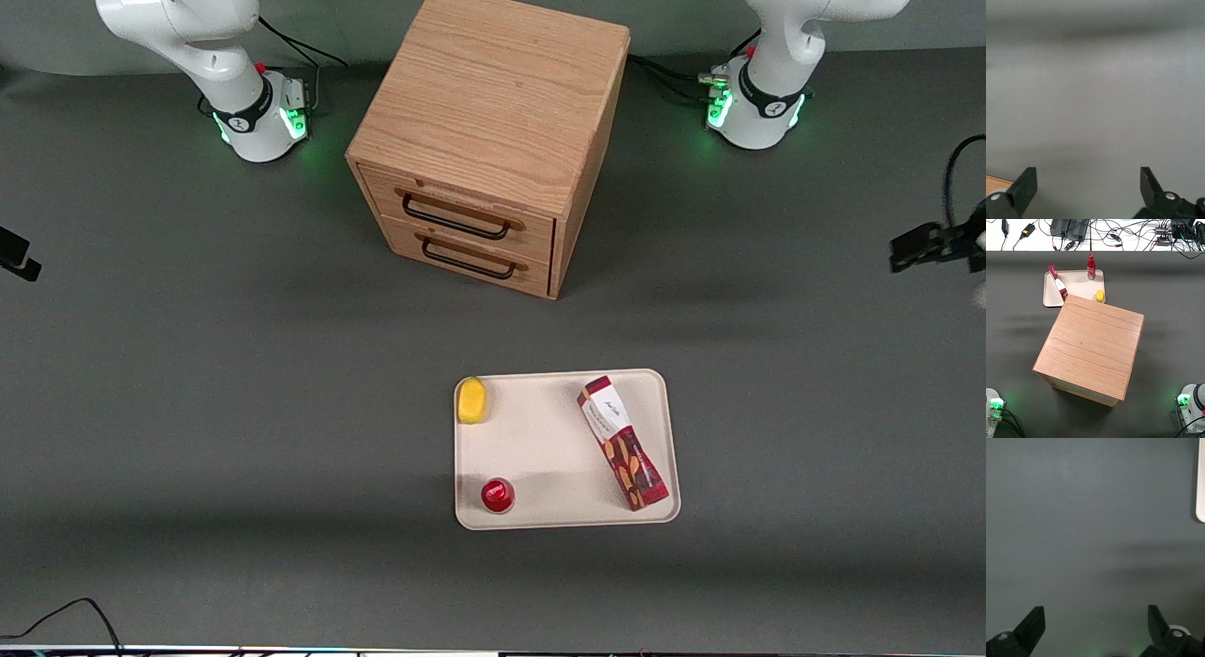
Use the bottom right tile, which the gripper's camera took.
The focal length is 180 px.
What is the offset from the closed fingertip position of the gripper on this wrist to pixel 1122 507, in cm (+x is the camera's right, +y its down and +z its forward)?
(7.6, -16.5, 32.5)

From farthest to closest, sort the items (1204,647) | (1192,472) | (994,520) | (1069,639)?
(1069,639), (994,520), (1192,472), (1204,647)

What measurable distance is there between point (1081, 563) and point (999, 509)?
0.276 meters

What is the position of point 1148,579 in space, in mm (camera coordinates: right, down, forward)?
(164, 98, 537)

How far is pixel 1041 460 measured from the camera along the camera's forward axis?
1.553 feet

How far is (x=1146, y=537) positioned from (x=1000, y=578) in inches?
18.43

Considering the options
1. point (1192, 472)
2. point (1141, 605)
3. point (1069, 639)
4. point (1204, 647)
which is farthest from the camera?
point (1069, 639)

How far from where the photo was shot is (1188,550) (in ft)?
1.658

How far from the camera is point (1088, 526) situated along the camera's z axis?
510 mm

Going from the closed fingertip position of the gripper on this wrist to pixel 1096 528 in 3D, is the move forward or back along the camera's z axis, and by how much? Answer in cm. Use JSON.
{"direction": "forward", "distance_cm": 34.6}

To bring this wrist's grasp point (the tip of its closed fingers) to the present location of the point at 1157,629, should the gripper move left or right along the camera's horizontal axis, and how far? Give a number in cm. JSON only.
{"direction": "right", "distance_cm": 4.1}

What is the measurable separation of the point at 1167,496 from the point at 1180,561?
0.197 m

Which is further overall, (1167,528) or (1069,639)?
(1069,639)

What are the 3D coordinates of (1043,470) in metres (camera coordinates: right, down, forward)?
(-0.137, -0.203, 0.479)

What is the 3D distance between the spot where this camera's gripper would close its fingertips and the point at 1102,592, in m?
0.408

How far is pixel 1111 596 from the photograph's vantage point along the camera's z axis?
56.1 cm

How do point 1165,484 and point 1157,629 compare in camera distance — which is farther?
point 1165,484

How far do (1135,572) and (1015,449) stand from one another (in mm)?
470

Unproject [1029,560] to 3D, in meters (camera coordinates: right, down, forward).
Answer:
(-0.198, 0.040, 0.549)

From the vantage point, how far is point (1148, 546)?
0.511m

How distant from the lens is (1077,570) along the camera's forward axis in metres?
0.547

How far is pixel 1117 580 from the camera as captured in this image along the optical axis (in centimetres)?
54.6

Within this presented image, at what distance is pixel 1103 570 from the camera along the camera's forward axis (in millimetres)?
541

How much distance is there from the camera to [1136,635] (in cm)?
59.2

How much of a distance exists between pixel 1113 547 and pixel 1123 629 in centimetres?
29.1

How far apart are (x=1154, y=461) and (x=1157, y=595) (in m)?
0.391

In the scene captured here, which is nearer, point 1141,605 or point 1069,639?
point 1141,605
